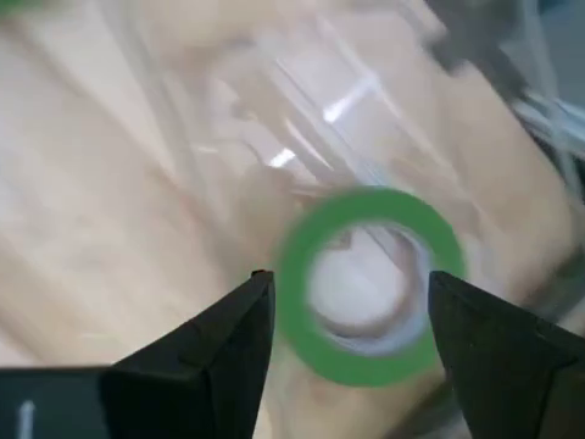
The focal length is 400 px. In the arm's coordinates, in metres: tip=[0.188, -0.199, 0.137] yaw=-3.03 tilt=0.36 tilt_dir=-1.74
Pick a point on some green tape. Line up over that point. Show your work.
Green tape: pixel (366, 205)
Where the gripper would land: (316, 256)
Error right in the picture ≈ 0.028 m
Error up in the picture ≈ 0.029 m
Picture right, in the arm's axes = (cos(yaw), sin(yaw)) = (cos(-3.03), sin(-3.03)) = (-0.994, -0.111)
Picture up, in the arm's axes = (-sin(yaw), cos(yaw)) = (0.111, -0.994)
Move = error right × picture right + error up × picture up = 0.028 × (-0.994, -0.111) + 0.029 × (0.111, -0.994) = (-0.025, -0.032) m
New position = tip + move = (0.188, -0.199) + (-0.025, -0.032) = (0.163, -0.231) m
Length of the move = √((-0.025)² + (-0.032)²) = 0.041 m
Lined up already (within 0.02 m)? 0.041 ≥ 0.02, so no
